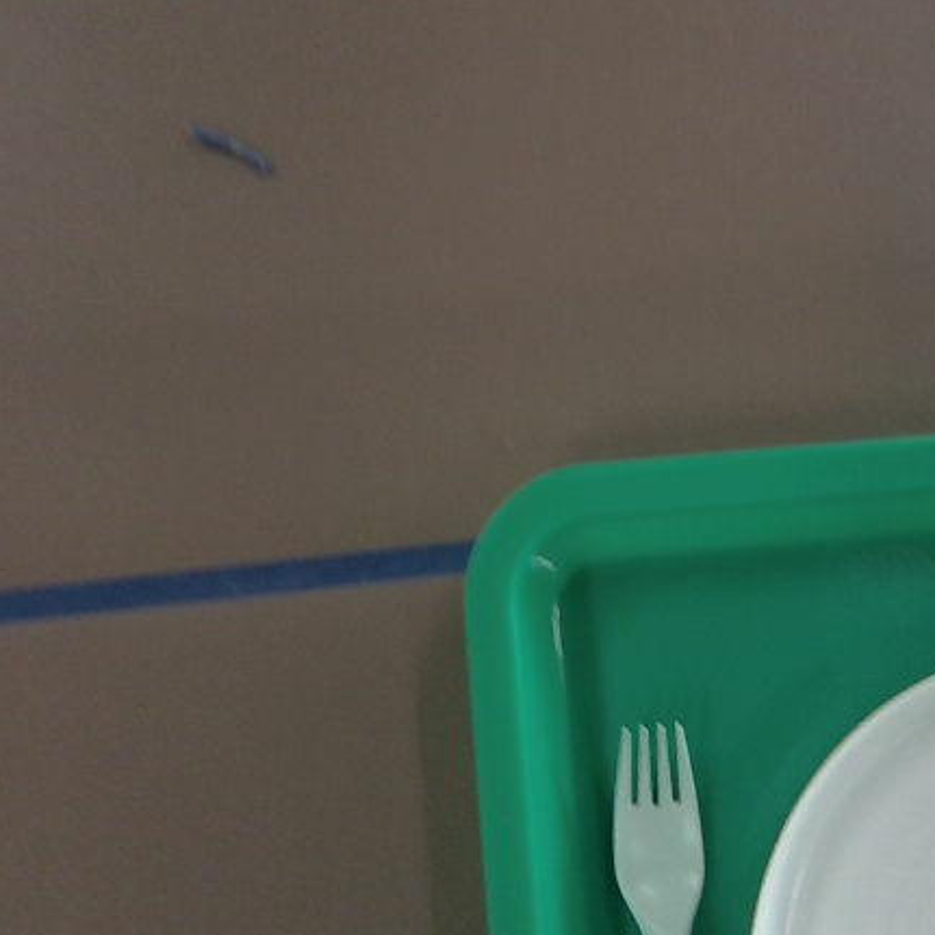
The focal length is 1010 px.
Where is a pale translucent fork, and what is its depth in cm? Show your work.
Location: (658, 849)
Edges: (615, 853), (701, 853)
Span in the image = 701 - 615 = 86 px
True span ≈ 2.5 cm
Distance = focal length × true span / span in the image = 1010 × 2.5 / 86 = 29.4 cm
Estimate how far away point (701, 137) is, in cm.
33.8
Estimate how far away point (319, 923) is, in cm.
29.9
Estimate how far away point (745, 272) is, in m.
0.330
